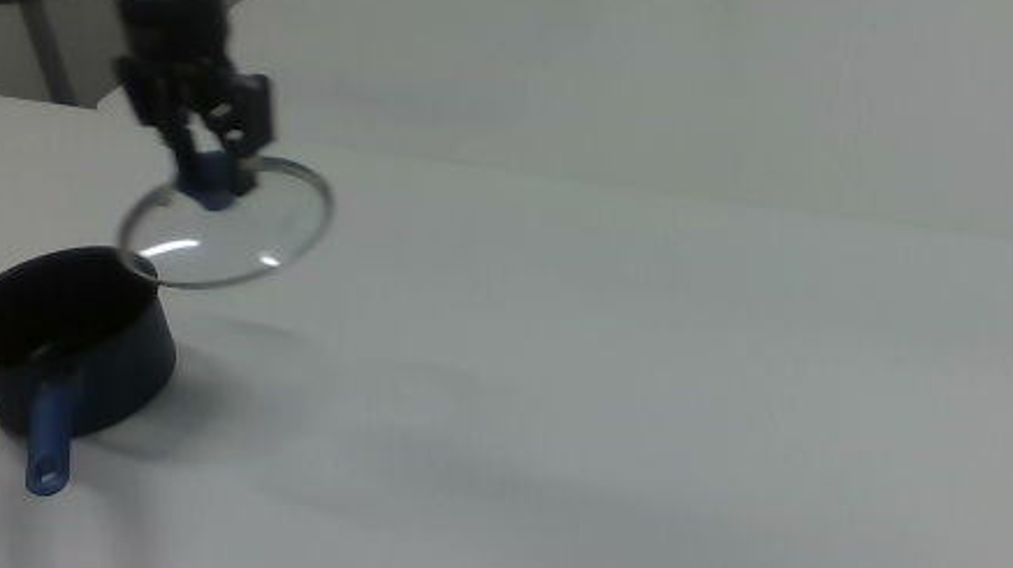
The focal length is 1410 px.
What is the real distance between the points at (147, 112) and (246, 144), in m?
0.104
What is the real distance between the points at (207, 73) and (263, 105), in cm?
4.6
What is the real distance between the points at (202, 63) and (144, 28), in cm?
4.9
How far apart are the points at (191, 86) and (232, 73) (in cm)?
3.3
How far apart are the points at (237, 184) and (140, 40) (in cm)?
13.5
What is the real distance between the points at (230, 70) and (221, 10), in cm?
4.4
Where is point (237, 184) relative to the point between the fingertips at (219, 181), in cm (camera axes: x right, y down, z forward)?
2.1, 0.3, -3.1
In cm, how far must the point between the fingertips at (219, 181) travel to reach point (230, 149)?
6.0
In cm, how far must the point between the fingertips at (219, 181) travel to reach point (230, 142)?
6.5
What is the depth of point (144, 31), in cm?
98.9
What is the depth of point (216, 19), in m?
1.007
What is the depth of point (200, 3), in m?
0.989
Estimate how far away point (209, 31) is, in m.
1.003
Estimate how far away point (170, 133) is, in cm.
108.4
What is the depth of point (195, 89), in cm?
102.9
